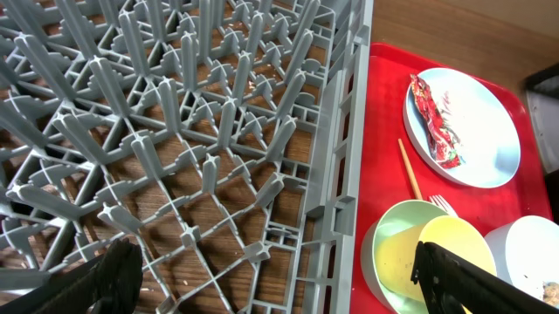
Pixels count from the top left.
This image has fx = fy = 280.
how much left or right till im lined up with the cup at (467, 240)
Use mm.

right: 166

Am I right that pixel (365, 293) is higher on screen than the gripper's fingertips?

no

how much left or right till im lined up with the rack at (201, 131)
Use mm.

left: 84

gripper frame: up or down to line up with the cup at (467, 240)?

down

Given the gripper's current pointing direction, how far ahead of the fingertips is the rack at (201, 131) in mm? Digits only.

215

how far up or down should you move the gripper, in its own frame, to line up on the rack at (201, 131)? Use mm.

down: 36

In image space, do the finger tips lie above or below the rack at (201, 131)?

below

